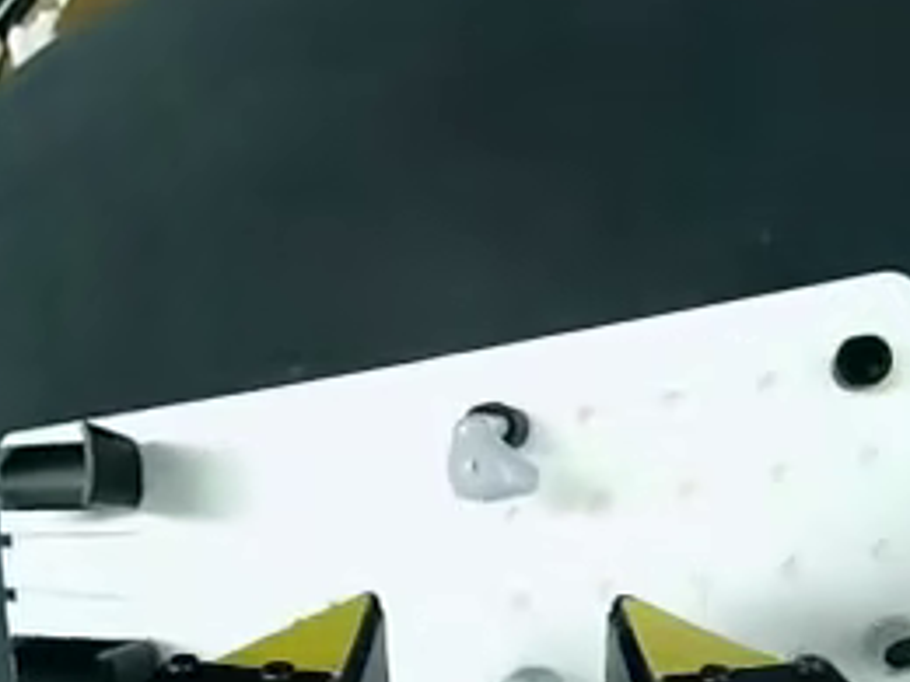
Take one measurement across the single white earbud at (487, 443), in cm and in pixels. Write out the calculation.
Physical size ≈ 1.7 cm
Opposite edges: (480, 408), (498, 498)
Size in the image = √((498 - 480)² + (498 - 408)²) = 92 px
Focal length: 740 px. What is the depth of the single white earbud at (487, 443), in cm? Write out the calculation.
Distance = focal length · physical size / size in the image = 740 · 1.7 / 92 = 13.7 cm
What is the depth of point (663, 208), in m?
0.17
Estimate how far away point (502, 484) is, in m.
0.14
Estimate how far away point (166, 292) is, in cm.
22.3
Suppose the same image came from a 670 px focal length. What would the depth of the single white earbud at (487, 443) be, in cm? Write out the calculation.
Distance = focal length · physical size / size in the image = 670 · 1.7 / 92 = 12.4 cm
